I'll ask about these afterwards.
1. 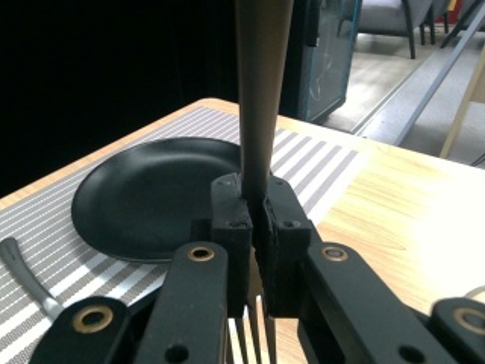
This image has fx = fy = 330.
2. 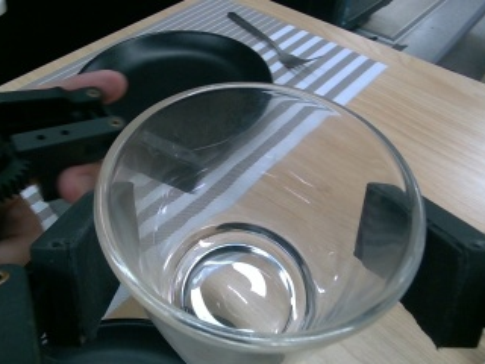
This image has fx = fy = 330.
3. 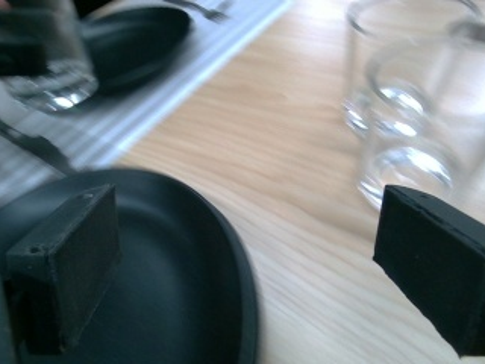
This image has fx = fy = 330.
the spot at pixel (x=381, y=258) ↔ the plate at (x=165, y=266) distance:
14 centimetres
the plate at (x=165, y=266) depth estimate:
20 centimetres
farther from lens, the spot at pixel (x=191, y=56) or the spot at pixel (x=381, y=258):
the spot at pixel (x=191, y=56)
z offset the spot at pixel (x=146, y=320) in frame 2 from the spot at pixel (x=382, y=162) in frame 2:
10 centimetres
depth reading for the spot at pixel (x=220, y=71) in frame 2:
38 centimetres
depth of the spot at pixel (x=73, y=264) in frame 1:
29 centimetres
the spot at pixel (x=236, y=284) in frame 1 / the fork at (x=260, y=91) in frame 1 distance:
5 centimetres
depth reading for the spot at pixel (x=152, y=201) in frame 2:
10 centimetres
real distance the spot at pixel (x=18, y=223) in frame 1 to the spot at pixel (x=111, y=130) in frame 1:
96 centimetres
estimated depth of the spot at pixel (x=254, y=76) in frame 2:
36 centimetres
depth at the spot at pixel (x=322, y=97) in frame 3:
31 centimetres
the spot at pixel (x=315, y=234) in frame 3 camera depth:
22 centimetres
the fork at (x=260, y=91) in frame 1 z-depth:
6 centimetres
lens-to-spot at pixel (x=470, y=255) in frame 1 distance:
30 centimetres
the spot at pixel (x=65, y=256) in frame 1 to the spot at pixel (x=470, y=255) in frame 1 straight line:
37 centimetres
